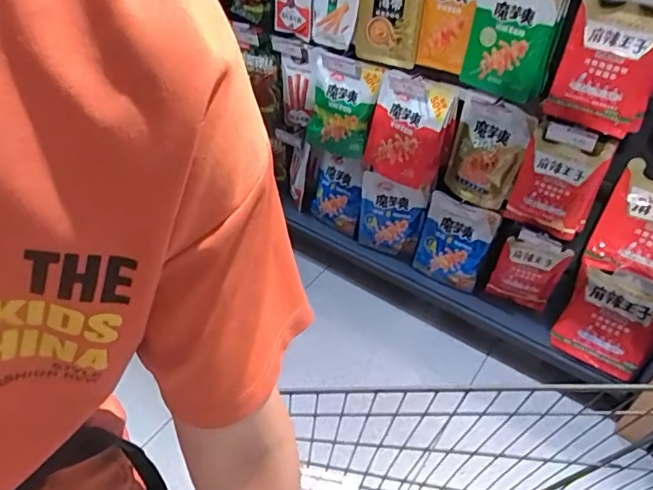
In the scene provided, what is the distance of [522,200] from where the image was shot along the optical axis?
1257mm

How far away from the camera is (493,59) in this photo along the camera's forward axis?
114.5cm

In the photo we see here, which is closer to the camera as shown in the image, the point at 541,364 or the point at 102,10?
the point at 102,10

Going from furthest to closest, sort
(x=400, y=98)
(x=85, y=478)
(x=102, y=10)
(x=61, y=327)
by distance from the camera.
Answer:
(x=400, y=98) > (x=85, y=478) > (x=61, y=327) > (x=102, y=10)

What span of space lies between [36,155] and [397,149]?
1283mm

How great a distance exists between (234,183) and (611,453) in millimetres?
635

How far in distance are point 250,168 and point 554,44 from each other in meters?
1.051

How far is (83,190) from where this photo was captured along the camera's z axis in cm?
19.7

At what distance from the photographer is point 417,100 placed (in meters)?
1.308

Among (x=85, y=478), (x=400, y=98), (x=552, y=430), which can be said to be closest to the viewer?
(x=85, y=478)

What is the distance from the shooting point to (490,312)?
1436 mm

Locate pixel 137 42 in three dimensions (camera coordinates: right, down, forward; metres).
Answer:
(-0.069, -0.074, 0.186)

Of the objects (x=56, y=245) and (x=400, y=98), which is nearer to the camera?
(x=56, y=245)

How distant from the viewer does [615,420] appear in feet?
1.996

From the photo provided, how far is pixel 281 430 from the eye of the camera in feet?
1.160

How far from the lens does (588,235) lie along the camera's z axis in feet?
4.106

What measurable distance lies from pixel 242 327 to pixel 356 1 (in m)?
1.188

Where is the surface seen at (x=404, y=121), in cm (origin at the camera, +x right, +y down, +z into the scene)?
(20.7, -32.8, 135.9)

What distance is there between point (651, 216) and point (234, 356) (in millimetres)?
1169

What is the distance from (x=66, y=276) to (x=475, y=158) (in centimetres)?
122.4

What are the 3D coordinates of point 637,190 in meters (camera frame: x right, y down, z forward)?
(0.693, -0.122, 1.137)

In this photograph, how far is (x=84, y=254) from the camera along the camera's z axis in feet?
0.687

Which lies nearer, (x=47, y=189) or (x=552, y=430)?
(x=47, y=189)
